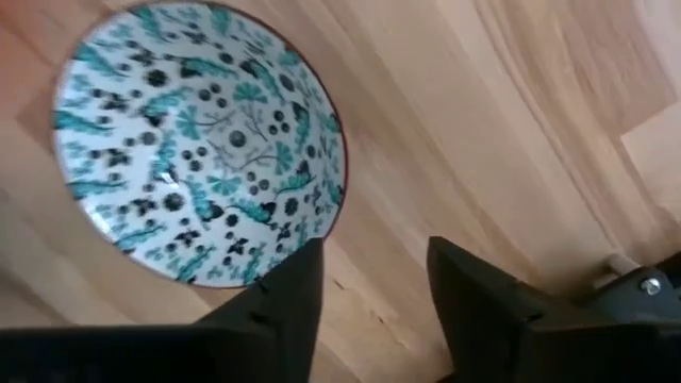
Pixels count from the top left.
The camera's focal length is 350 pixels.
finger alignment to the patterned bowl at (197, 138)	left by 9 centimeters / up by 2 centimeters
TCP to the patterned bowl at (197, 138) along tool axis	8 centimeters
